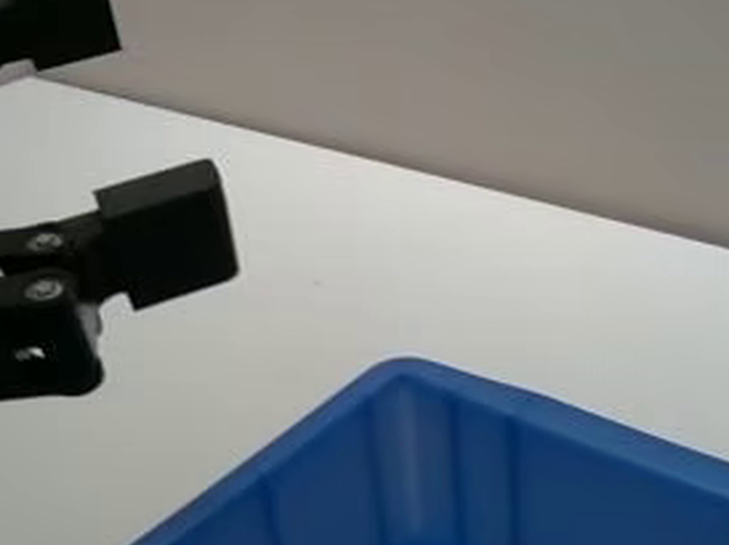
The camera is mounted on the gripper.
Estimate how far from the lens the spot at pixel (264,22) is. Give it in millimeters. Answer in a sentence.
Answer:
Judging by eye, the spot at pixel (264,22) is 655 millimetres from the camera.
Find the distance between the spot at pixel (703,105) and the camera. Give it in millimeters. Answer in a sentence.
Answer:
The photo places the spot at pixel (703,105) at a depth of 497 millimetres.
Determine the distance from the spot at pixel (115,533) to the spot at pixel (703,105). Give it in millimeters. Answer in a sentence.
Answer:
Taking depth into account, the spot at pixel (115,533) and the spot at pixel (703,105) are 327 millimetres apart.
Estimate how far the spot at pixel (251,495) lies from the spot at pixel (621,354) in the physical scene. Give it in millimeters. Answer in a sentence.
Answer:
The spot at pixel (621,354) and the spot at pixel (251,495) sit about 211 millimetres from each other.
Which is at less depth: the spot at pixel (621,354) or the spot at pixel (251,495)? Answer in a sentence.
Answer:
Of the two, the spot at pixel (621,354) and the spot at pixel (251,495), the one nearest the camera is the spot at pixel (251,495).
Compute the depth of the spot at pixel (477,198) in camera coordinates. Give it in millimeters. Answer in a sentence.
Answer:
The photo places the spot at pixel (477,198) at a depth of 578 millimetres.
